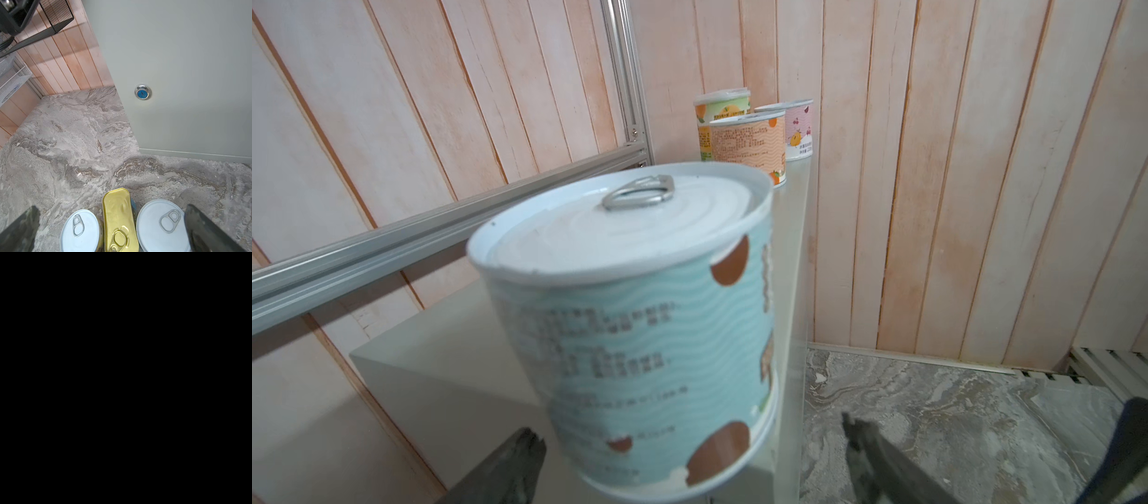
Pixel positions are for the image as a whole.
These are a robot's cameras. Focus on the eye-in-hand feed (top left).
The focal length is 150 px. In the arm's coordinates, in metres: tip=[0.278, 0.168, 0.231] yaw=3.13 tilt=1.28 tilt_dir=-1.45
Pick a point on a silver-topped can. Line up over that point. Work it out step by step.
Silver-topped can: at (162, 230)
Spot straight below the gripper: (154, 251)
Gap right in the picture ≈ 0.016 m
Gap up in the picture ≈ 0.021 m
Picture right, in the arm's axes = (cos(yaw), sin(yaw)) = (cos(3.13), sin(3.13)) = (-1.000, 0.012)
Picture up, in the arm's axes = (-sin(yaw), cos(yaw)) = (-0.012, -1.000)
Move = gap right · picture right + gap up · picture up = 0.016 · (-1.000, 0.012) + 0.021 · (-0.012, -1.000) = (-0.016, -0.021) m
Goal = tip + move = (0.278, 0.168) + (-0.016, -0.021) = (0.262, 0.147) m
Distance to move = √((-0.016)² + (-0.021)²) = 0.026 m
Lined up to begin with (within 0.02 m)? 0.026 ≥ 0.02, so no
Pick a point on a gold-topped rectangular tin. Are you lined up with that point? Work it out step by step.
Gold-topped rectangular tin: at (119, 223)
Spot straight below the gripper: (154, 251)
Gap right in the picture ≈ -0.053 m
Gap up in the picture ≈ 0.038 m
Picture right, in the arm's axes = (cos(yaw), sin(yaw)) = (cos(3.13), sin(3.13)) = (-1.000, 0.012)
Picture up, in the arm's axes = (-sin(yaw), cos(yaw)) = (-0.012, -1.000)
Move = gap right · picture right + gap up · picture up = -0.053 · (-1.000, 0.012) + 0.038 · (-0.012, -1.000) = (0.053, -0.039) m
Goal = tip + move = (0.278, 0.168) + (0.053, -0.039) = (0.331, 0.129) m
Distance to move = √(0.053² + (-0.039)²) = 0.066 m
Lined up (within 0.02 m)? 0.066 ≥ 0.02, so no
